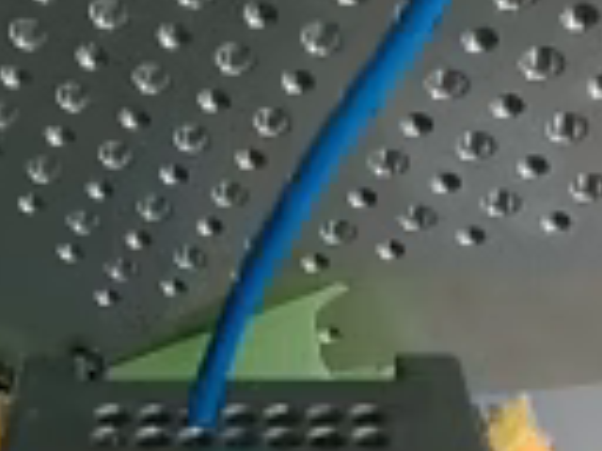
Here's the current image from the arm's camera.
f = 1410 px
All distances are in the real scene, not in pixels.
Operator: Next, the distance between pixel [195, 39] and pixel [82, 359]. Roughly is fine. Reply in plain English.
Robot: Around 14 cm, point to point.
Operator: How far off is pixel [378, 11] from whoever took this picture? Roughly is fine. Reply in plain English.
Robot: Somewhere near 29 cm.
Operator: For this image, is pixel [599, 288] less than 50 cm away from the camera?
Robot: yes
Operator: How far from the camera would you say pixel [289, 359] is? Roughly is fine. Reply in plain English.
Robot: The camera is 38 cm from pixel [289, 359].
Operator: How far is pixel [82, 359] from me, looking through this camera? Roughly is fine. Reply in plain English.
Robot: 40 cm, roughly.
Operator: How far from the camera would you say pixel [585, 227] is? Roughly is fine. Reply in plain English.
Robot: 34 cm, roughly.
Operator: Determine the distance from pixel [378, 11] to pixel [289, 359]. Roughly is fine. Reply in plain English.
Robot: The distance is about 12 cm.
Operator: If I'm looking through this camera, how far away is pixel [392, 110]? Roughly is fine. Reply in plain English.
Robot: Somewhere near 31 cm.
